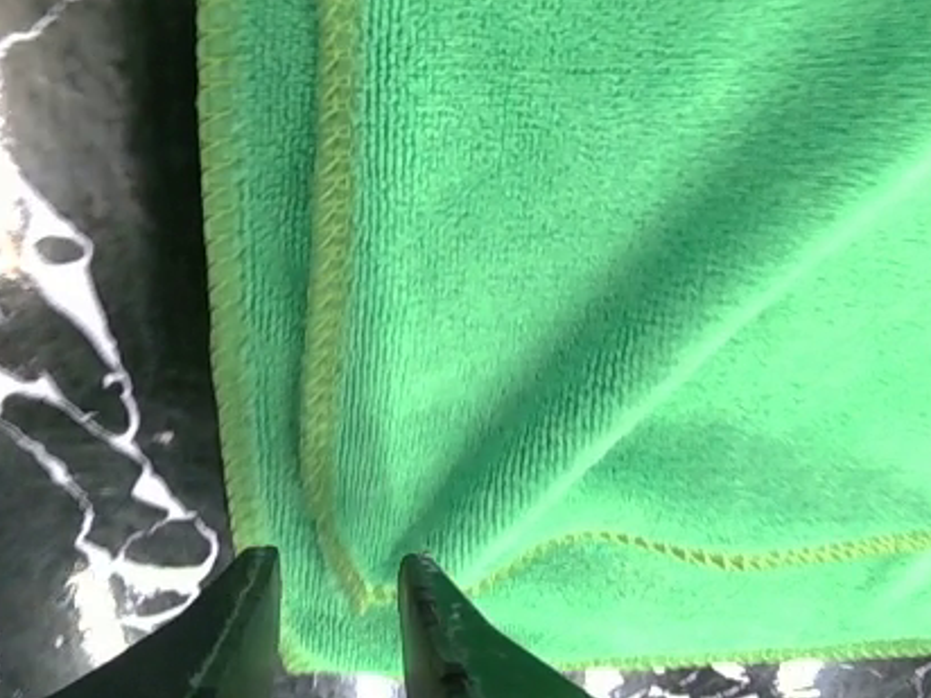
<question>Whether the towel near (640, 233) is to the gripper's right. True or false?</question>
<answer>true</answer>
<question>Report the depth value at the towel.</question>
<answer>The towel sits about 14.0cm away.</answer>
